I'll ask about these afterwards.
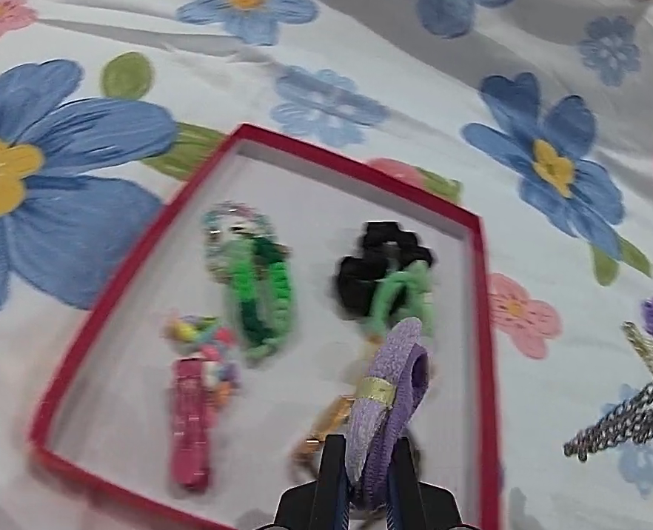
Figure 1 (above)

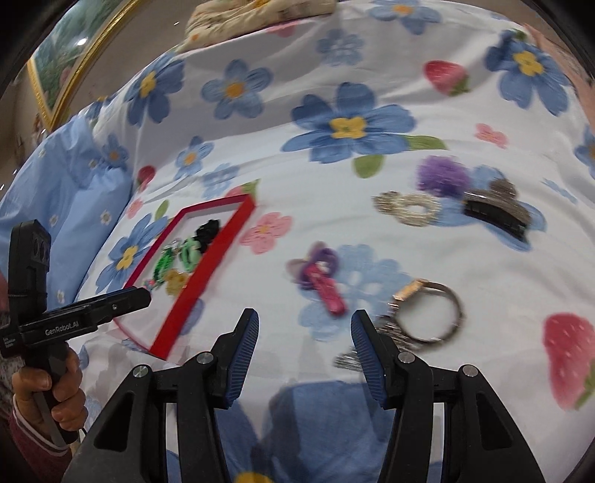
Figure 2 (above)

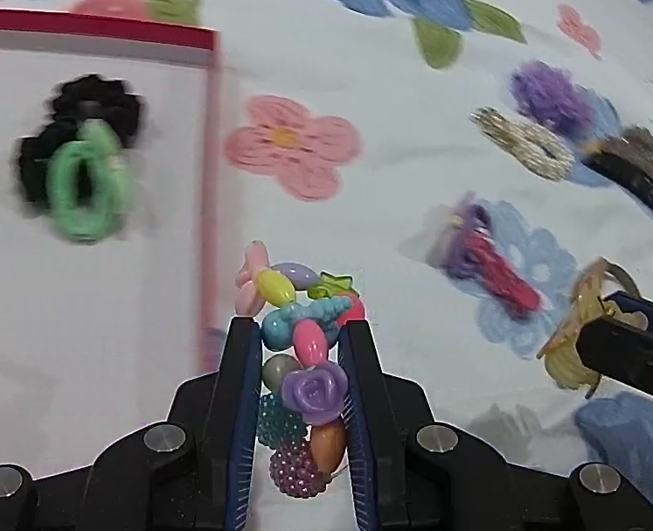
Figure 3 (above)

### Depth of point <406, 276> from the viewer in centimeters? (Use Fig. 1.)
27.4 cm

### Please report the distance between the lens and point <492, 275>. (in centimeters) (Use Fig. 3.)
29.8 cm

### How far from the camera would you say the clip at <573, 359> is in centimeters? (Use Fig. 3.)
18.8 cm

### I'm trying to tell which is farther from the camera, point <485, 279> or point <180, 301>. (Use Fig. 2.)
Point <180, 301>

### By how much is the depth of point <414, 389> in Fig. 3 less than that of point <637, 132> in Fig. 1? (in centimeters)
46.6 cm

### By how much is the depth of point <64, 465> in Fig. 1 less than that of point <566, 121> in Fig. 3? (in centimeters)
27.7 cm

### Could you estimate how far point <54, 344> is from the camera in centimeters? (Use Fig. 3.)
20.6 cm

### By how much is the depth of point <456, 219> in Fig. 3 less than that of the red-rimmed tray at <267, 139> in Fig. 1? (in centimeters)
5.9 cm

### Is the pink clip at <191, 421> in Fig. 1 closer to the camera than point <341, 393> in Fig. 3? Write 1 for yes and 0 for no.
0

